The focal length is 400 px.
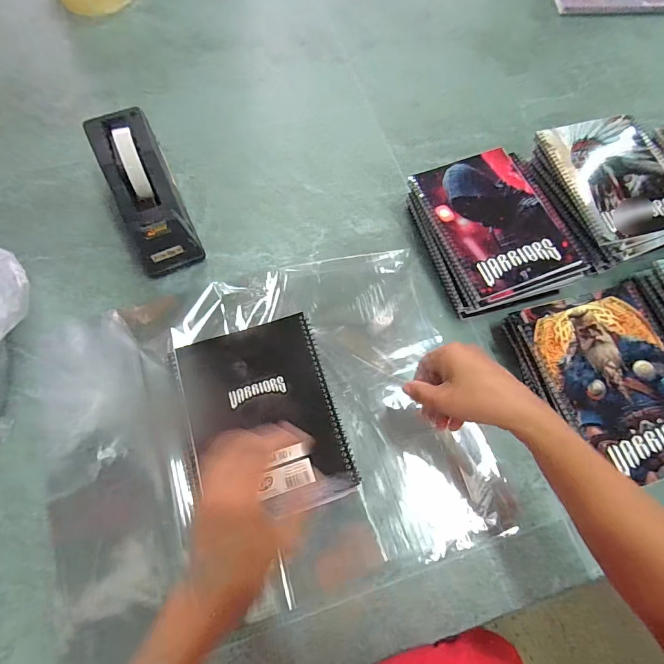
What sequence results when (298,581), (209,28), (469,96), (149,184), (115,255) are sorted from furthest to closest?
(209,28) → (469,96) → (115,255) → (149,184) → (298,581)

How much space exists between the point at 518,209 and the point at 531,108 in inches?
11.38

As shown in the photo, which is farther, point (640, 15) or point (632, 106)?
point (640, 15)

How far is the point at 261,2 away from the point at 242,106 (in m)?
0.288

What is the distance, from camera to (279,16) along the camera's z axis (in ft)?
2.566

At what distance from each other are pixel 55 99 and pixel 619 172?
896 millimetres

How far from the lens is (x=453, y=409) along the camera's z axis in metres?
0.334

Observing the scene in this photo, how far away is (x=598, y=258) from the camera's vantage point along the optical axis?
526mm

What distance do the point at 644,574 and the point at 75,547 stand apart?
1.673ft

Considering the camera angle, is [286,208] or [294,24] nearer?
[286,208]

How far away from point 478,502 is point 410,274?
297 millimetres

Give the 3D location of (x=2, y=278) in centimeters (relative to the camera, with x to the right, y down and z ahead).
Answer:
(-33.1, -5.4, 41.0)

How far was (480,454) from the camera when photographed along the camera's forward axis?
0.468 m

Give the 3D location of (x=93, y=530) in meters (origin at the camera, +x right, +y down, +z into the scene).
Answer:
(-0.252, 0.211, 0.428)

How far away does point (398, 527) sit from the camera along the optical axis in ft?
1.440

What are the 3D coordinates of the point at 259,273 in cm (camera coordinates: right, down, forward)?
(-9.9, -7.9, 54.9)

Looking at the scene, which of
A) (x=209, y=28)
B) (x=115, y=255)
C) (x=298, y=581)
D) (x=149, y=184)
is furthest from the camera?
(x=209, y=28)

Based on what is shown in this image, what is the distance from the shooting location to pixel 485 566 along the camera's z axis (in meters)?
0.425

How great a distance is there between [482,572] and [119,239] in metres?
0.622

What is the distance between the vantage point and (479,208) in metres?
0.522

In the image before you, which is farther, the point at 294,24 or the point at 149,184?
the point at 294,24

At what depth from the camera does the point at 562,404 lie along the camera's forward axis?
432 mm

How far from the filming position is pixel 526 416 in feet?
0.992
